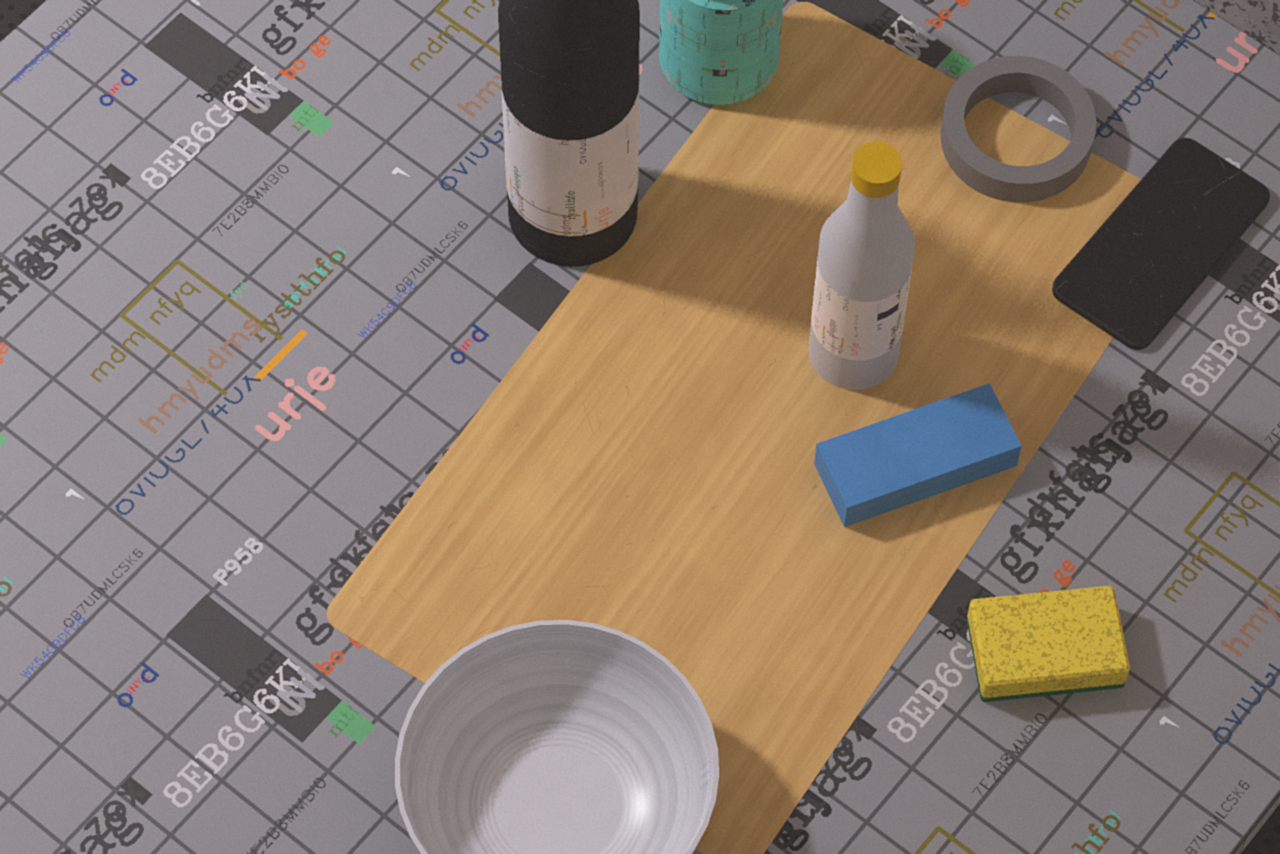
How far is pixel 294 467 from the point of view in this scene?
87.69 inches

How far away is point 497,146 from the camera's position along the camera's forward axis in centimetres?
234.5

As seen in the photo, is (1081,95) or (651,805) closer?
(651,805)

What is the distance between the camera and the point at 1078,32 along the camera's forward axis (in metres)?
2.393

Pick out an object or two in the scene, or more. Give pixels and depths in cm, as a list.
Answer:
- bottle [863,276]: 213.2 cm
- sponge [1047,643]: 214.0 cm

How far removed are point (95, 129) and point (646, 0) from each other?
0.394 metres

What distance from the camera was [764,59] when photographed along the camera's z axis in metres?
2.328

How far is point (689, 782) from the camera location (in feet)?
6.866

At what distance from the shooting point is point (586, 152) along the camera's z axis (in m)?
2.178

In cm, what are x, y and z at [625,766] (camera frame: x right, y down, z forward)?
(-0.9, 21.0, 212.3)

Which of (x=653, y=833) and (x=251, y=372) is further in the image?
(x=251, y=372)

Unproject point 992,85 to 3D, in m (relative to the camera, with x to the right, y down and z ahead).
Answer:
(0.242, -0.235, 2.355)

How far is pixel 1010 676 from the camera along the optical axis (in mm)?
2130

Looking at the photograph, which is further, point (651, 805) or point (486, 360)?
point (486, 360)

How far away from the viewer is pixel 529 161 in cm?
220.1

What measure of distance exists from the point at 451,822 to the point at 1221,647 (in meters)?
0.500

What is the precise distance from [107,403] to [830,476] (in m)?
0.477

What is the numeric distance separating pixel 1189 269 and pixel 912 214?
0.189 meters
